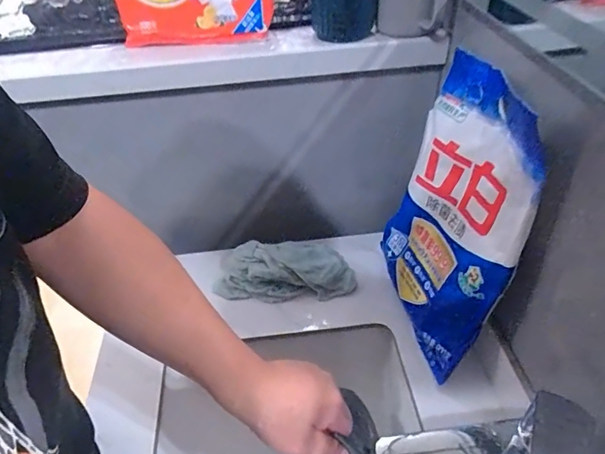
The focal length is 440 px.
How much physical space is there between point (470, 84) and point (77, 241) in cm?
41.3

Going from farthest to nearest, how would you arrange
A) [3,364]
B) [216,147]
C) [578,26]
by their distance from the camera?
[216,147]
[578,26]
[3,364]

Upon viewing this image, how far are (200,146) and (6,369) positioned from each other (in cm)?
47.9

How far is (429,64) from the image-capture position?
22.07 inches

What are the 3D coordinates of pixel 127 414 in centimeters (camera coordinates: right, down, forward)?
(-20.6, 22.2, 50.4)

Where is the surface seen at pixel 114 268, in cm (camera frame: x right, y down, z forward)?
(-15.8, 3.5, 36.4)

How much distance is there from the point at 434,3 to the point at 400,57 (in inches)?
2.57

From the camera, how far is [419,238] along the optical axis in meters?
0.572

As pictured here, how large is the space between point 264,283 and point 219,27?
0.338 m

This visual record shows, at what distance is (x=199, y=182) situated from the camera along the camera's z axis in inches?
29.11

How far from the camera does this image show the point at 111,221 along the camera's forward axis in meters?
0.365

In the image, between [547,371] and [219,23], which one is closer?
[547,371]

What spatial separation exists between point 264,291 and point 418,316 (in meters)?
0.213

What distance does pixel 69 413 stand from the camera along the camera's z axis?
14.99 inches

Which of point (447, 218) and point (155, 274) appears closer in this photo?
point (155, 274)

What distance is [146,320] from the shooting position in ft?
1.209

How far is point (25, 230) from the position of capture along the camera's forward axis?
0.305 m

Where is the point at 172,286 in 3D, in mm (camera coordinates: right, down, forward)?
(-111, 51, 371)

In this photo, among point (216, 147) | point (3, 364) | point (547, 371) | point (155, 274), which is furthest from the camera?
point (216, 147)

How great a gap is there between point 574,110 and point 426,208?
9.53 inches

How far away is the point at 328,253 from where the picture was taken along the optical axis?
639 millimetres

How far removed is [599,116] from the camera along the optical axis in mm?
293
